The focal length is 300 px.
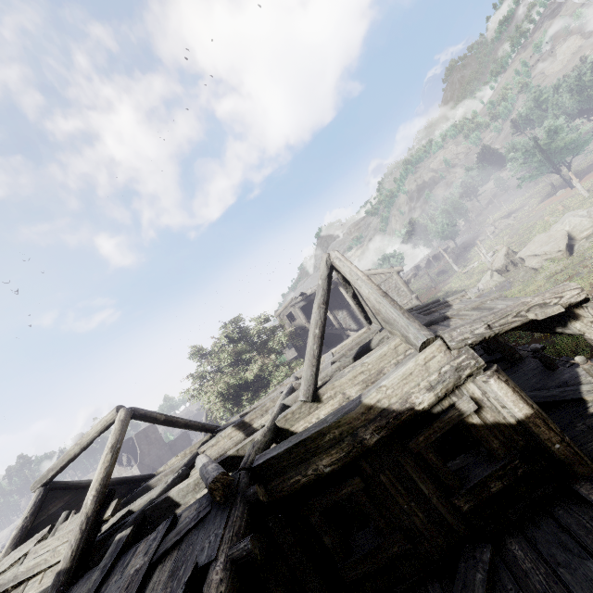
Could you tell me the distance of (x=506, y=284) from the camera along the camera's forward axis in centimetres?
2392

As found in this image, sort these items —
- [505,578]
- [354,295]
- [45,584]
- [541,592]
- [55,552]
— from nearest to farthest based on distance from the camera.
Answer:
[541,592]
[505,578]
[45,584]
[55,552]
[354,295]

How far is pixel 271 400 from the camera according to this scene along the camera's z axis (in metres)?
12.2

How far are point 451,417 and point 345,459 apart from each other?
2.00 meters

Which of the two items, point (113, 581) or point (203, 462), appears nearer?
point (113, 581)

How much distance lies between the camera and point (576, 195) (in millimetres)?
34156

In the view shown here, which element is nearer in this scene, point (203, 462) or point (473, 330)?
point (473, 330)

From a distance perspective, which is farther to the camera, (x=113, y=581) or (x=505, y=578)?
(x=113, y=581)

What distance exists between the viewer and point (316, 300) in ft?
30.1

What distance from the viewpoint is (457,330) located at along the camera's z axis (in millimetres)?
5367

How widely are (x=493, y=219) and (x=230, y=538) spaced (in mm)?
83881

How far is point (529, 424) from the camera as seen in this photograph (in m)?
4.94

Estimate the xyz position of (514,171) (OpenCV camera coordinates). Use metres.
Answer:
(33.00, -18.85, 44.84)

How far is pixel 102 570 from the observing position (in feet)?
18.7

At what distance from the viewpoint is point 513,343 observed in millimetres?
13719

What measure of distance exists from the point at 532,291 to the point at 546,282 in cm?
110

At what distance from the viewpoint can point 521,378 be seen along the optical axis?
846 cm

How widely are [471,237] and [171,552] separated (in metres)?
67.2

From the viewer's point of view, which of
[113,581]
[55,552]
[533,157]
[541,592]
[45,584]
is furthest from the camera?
[533,157]

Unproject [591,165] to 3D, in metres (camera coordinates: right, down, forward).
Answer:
(45.75, -20.33, 45.97)

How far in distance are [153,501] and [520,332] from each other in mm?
16261

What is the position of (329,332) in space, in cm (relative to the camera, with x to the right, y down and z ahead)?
(307, 333, 2767)

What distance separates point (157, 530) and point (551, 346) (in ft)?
45.0
